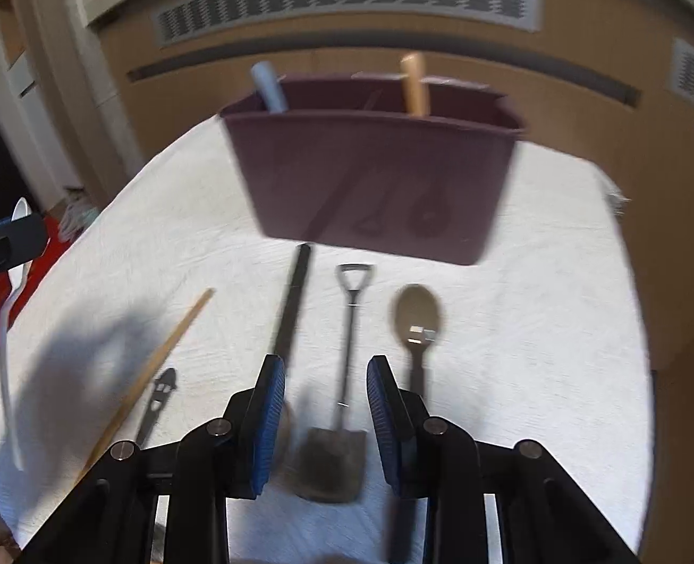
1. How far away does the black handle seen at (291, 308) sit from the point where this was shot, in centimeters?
Roughly 20.9 cm from the viewpoint.
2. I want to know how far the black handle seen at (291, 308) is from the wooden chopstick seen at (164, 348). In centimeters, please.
Around 9.2 cm.
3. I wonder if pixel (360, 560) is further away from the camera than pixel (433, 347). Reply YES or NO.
NO.
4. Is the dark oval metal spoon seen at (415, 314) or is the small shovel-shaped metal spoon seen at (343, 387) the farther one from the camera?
The more distant is the dark oval metal spoon.
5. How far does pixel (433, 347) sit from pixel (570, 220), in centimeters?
I'd say 19.5 cm.
